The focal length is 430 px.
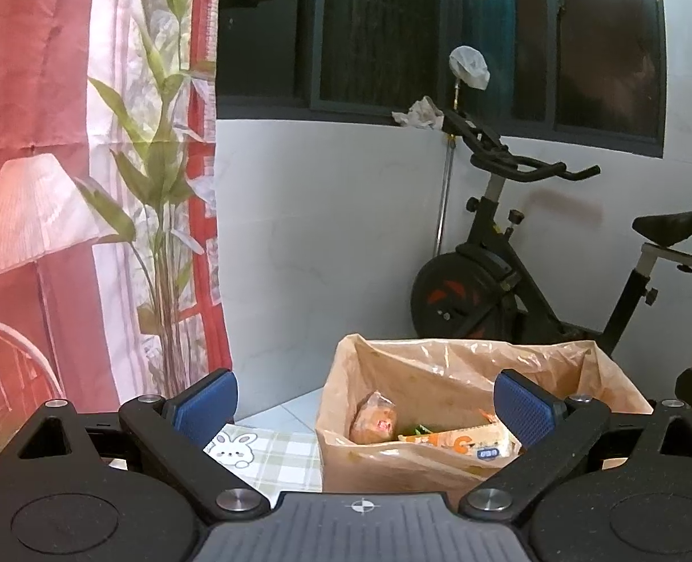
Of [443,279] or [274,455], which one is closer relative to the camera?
[274,455]

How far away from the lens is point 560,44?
52.55 inches

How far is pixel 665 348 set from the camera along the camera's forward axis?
1111 mm

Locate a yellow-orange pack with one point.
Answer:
[463,444]

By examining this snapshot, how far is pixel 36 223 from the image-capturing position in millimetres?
382

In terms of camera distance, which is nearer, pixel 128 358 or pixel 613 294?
pixel 128 358

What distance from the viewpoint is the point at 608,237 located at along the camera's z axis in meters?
1.253

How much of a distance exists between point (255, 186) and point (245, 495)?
1.181 metres

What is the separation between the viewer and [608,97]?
122.3 centimetres

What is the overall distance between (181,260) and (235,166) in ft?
1.574

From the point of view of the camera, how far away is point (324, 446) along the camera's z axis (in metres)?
0.281

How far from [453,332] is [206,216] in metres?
1.021

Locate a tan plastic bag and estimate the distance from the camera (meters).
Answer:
[463, 372], 0.443 meters

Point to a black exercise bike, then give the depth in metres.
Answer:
[524, 282], 1.294 metres

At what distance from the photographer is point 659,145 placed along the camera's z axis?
1.078 meters

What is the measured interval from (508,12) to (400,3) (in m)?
0.485

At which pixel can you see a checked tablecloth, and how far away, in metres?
(269, 458), 0.550 metres

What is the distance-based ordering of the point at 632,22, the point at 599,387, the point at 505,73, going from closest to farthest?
the point at 599,387 < the point at 632,22 < the point at 505,73

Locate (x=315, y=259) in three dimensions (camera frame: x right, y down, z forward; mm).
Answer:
(-101, -68, 1393)

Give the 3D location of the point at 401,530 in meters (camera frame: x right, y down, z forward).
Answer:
(0.008, 0.036, 0.054)

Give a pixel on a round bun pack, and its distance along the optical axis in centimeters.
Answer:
[375,415], 42.1 centimeters

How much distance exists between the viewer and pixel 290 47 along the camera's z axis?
130.1 centimetres
